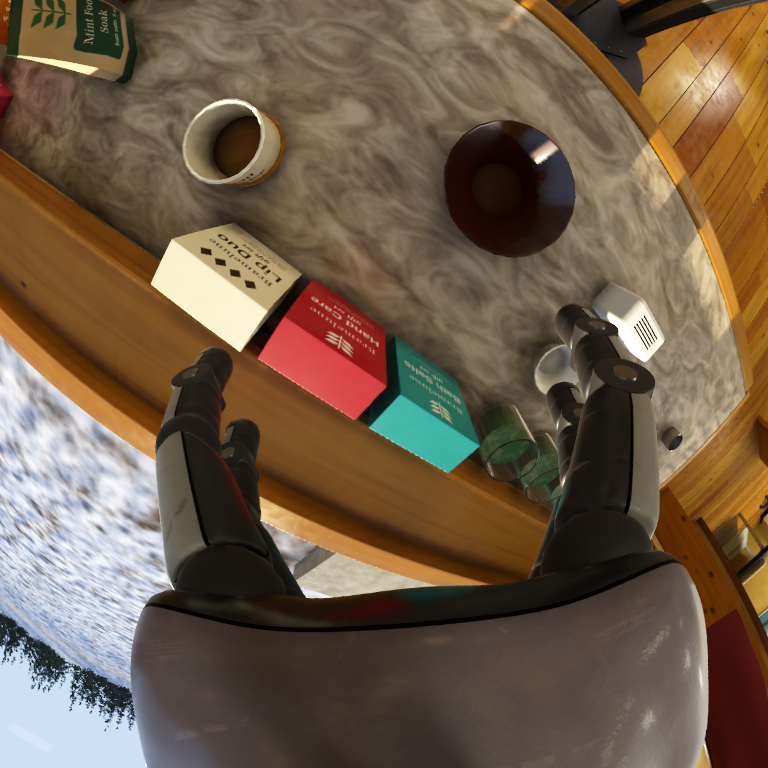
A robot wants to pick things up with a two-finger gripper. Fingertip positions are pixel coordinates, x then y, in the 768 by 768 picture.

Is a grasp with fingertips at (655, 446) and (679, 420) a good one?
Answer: Yes

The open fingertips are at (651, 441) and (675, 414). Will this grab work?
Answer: No

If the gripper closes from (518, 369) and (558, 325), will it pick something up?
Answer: No

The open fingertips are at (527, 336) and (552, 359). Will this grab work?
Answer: Yes

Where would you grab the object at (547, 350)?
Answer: [[528, 334], [550, 361]]

